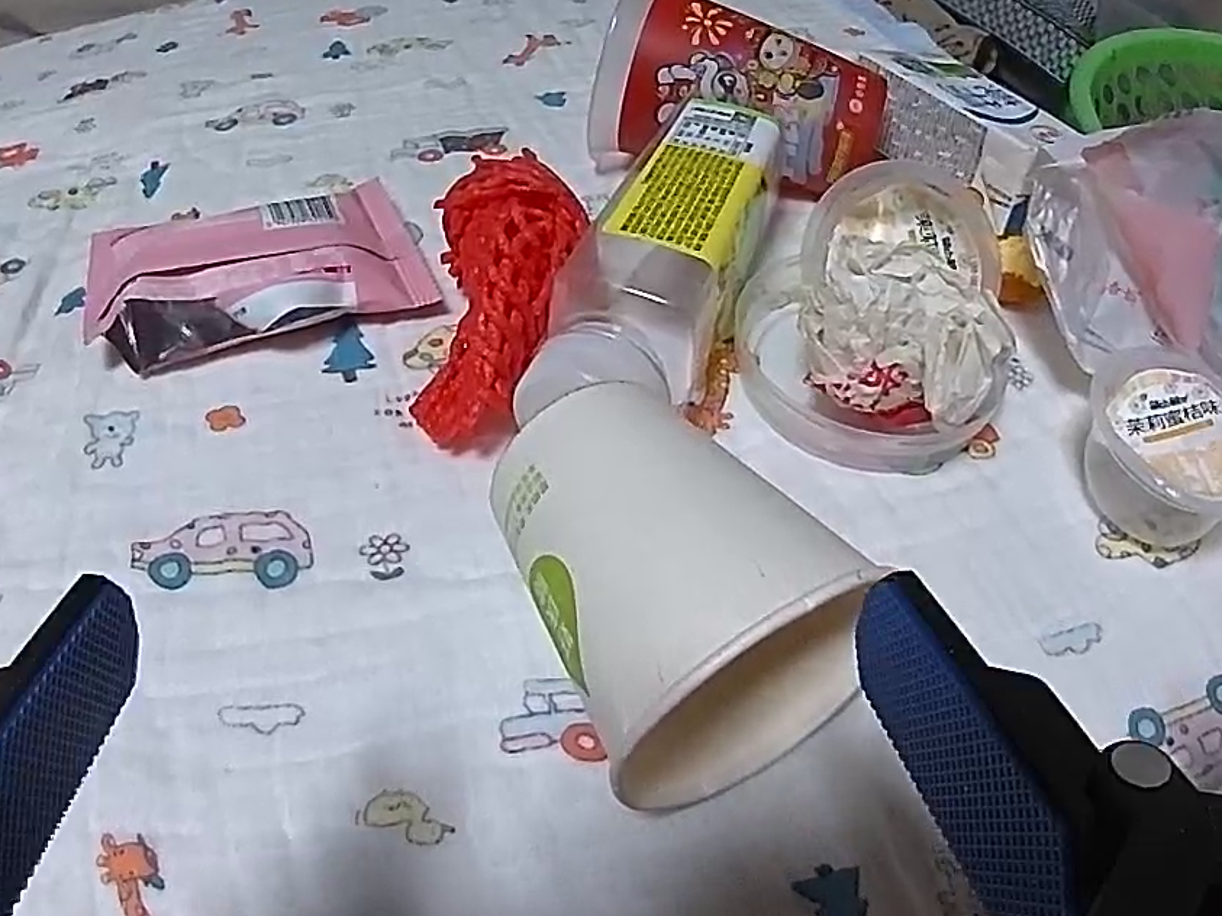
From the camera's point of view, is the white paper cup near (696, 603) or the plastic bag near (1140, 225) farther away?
plastic bag
